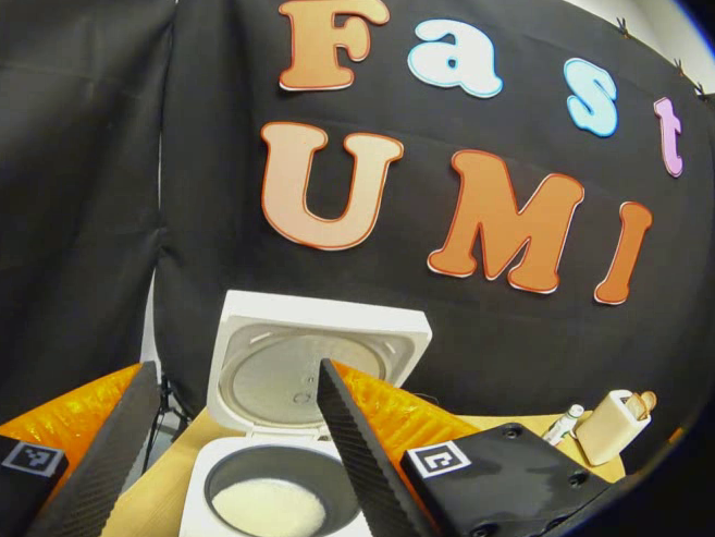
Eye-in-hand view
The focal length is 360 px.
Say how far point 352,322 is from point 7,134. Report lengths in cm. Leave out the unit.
59.4

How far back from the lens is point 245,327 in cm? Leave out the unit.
32.9

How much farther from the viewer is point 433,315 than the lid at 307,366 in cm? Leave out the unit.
46.0

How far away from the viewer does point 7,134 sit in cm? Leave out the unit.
28.4

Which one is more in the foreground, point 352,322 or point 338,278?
point 352,322

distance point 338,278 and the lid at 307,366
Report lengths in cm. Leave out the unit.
48.1

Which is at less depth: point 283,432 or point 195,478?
point 195,478

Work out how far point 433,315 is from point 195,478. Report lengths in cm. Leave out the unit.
65.2

